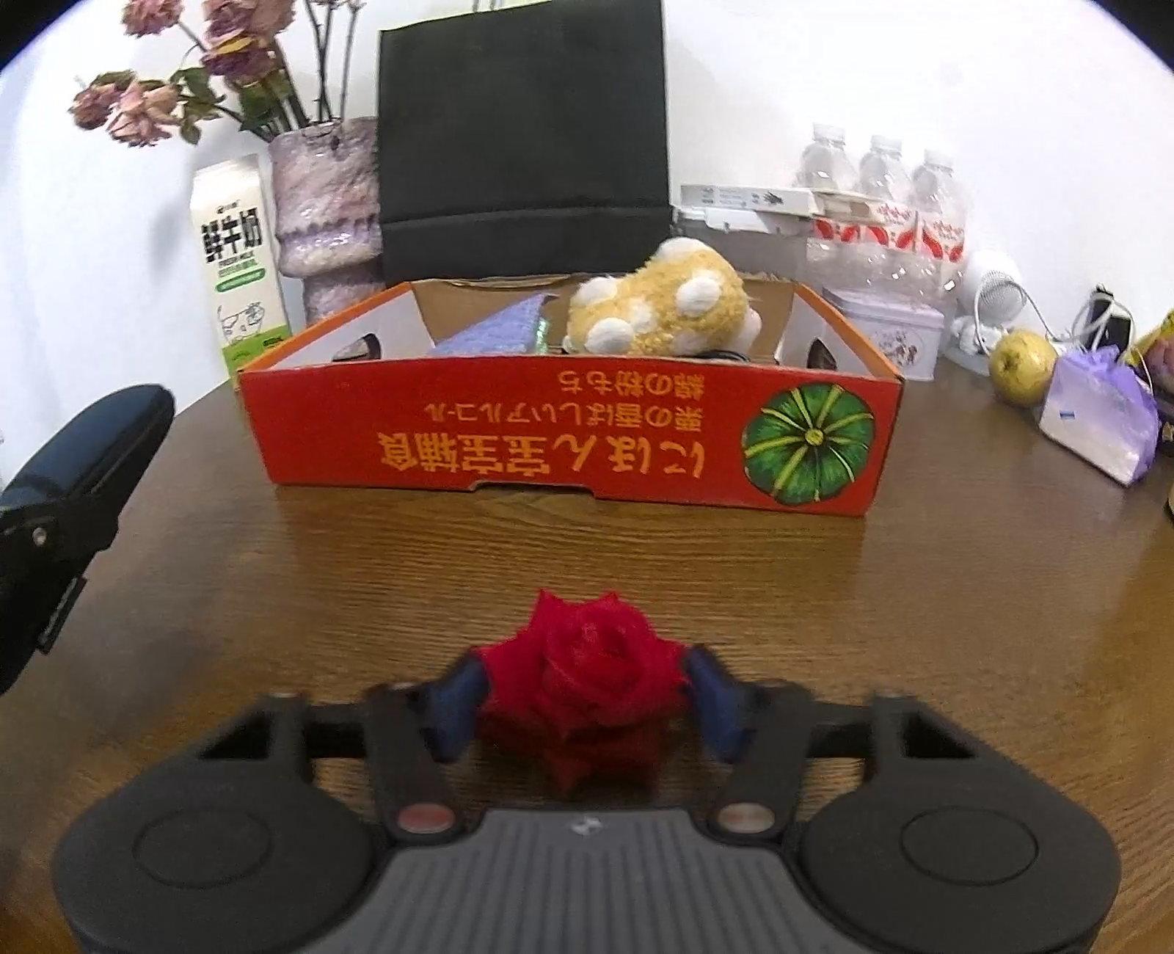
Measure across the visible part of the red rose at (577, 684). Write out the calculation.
Physical size ≈ 4.4 cm
Opposite edges: (509, 639), (661, 741)
Size in pixels = √((661 - 509)² + (741 - 639)²) = 183 px
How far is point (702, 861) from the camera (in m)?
0.049
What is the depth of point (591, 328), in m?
0.272
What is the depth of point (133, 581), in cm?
21.3
